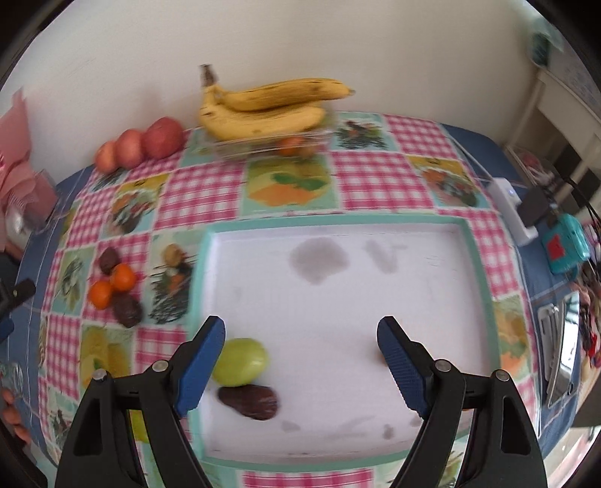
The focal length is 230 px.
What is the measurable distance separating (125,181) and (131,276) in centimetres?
22.3

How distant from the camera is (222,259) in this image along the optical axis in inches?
9.26

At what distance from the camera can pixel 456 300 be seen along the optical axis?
0.204 meters

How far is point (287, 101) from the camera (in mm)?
260

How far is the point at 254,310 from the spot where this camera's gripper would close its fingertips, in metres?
0.094

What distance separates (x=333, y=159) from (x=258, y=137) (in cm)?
11.1

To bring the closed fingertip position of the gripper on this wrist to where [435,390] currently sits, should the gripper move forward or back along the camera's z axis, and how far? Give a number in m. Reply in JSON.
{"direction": "back", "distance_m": 0.070}

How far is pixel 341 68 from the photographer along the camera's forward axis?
294 mm

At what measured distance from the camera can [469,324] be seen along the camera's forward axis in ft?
0.629

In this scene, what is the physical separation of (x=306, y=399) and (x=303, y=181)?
9.57 inches

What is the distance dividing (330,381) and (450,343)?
0.417 feet

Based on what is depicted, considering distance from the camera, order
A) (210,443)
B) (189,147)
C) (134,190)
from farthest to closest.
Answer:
(189,147) → (134,190) → (210,443)

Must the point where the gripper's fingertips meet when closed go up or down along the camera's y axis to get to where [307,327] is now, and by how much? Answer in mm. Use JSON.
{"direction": "down", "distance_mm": 27}

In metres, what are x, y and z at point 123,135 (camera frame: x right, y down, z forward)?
(-0.324, -0.226, 0.287)

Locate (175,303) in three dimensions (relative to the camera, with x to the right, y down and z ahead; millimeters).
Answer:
(-133, 49, 220)

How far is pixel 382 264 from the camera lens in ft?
0.742

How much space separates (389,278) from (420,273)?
37 mm

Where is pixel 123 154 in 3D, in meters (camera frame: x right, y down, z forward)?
(-0.320, -0.188, 0.297)

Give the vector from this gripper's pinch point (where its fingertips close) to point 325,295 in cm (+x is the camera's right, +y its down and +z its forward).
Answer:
(2.4, -0.1, 8.6)

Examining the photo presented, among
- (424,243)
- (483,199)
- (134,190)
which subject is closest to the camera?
(424,243)

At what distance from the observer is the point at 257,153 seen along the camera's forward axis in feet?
0.969

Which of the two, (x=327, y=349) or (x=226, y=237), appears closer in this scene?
(x=327, y=349)

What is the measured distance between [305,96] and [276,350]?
12.04 inches

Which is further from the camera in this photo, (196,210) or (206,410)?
(196,210)

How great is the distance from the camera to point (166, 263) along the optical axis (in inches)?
8.94

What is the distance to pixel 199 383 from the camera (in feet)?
0.247

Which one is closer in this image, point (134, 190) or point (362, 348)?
point (362, 348)
